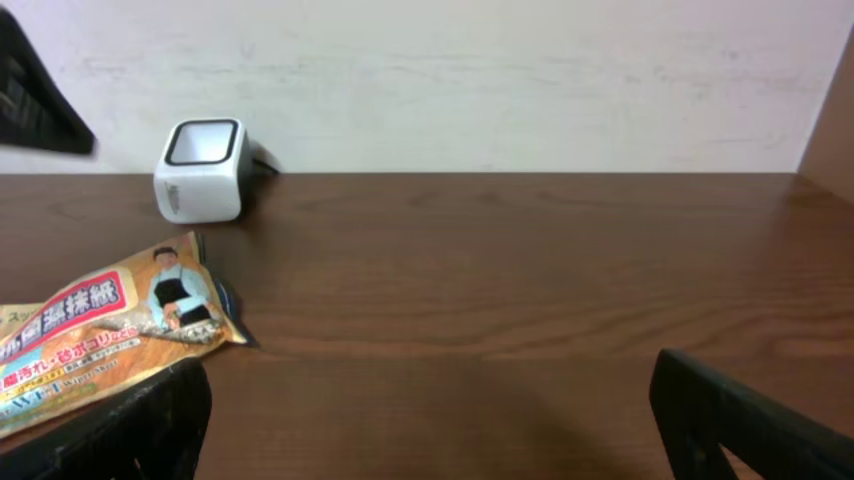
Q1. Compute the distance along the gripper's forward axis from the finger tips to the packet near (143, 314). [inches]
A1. 6.8

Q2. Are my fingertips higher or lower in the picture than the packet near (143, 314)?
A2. lower

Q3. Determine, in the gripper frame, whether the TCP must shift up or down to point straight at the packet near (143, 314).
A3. down

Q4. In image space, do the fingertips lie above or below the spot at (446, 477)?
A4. above

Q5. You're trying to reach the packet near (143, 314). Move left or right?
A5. left

